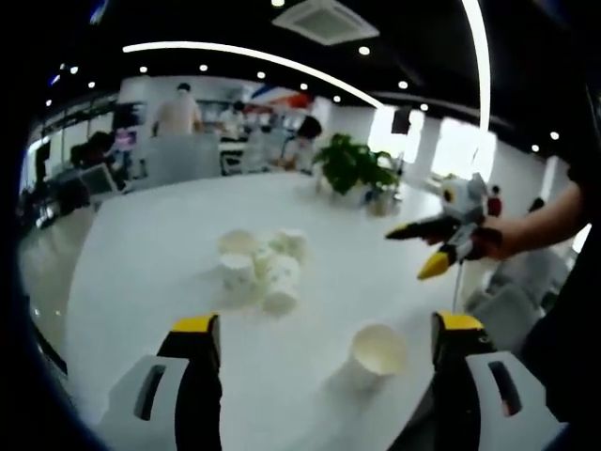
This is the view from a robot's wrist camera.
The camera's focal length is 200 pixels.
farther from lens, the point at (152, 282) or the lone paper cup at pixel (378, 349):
the point at (152, 282)
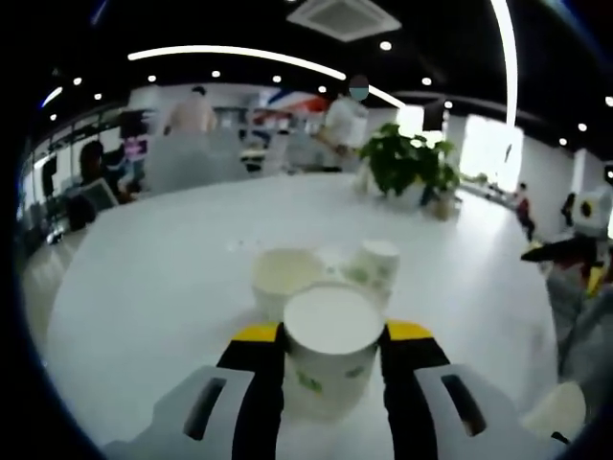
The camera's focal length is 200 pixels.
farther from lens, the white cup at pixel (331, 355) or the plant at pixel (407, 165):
the plant
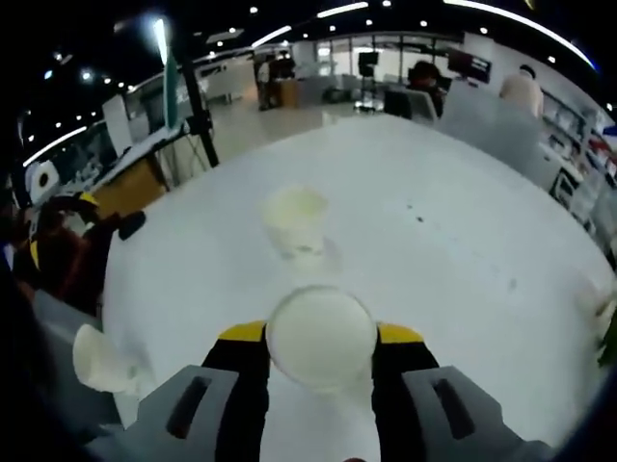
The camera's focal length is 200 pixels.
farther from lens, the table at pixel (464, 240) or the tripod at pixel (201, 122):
the tripod
